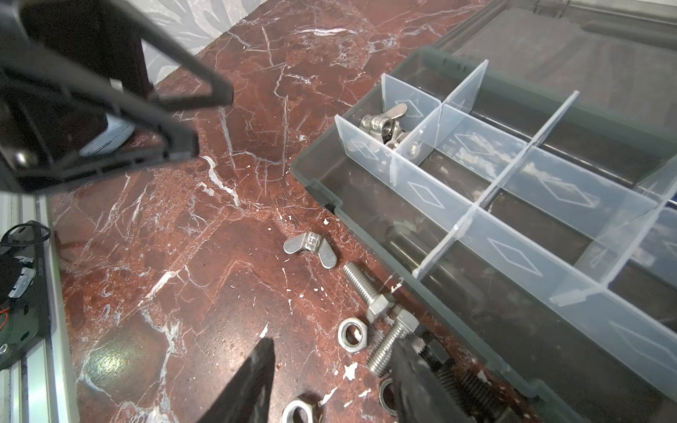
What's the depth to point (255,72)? The camera is 41.1 centimeters from point (255,72).
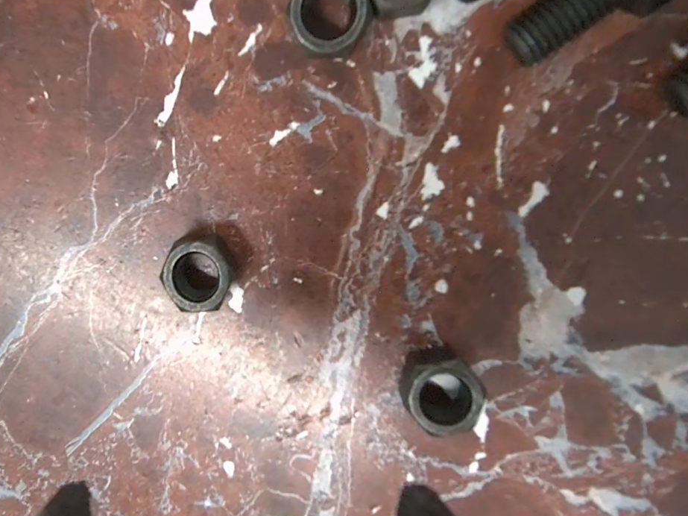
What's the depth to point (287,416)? The camera is 16.8 centimeters from point (287,416).
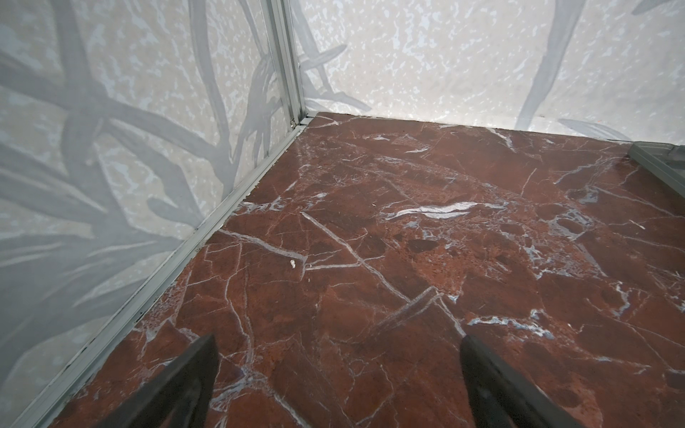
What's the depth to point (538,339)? The camera is 16.7 centimeters from point (538,339).
